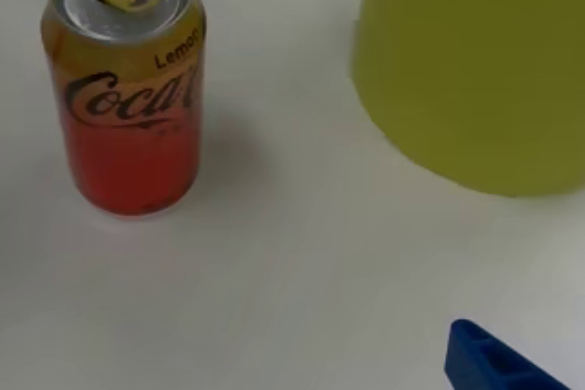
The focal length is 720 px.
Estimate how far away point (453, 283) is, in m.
0.340
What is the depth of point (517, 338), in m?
0.324
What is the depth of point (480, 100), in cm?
32.4
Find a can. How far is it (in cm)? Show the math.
Position in the image: (127, 84)
Opposite edges: (51, 79), (201, 79)
Apparent size = 201 - 51 = 150 px
Actual size ≈ 6.0 cm
Distance = focal length · actual size / apparent size = 720 · 6.0 / 150 = 28.8 cm
